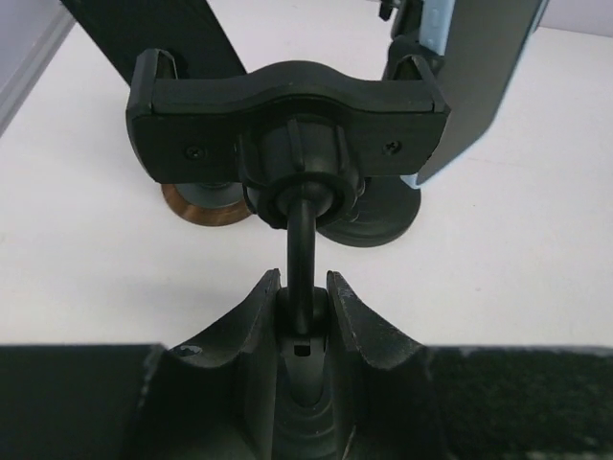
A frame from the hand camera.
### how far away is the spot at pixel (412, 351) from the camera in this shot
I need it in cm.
7.2 cm

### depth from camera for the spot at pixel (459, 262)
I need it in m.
0.314 m

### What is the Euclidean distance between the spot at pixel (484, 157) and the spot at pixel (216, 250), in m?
0.276 m

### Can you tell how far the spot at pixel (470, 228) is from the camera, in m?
0.332 m

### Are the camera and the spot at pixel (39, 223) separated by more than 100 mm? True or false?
true

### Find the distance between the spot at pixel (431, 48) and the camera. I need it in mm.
144 mm

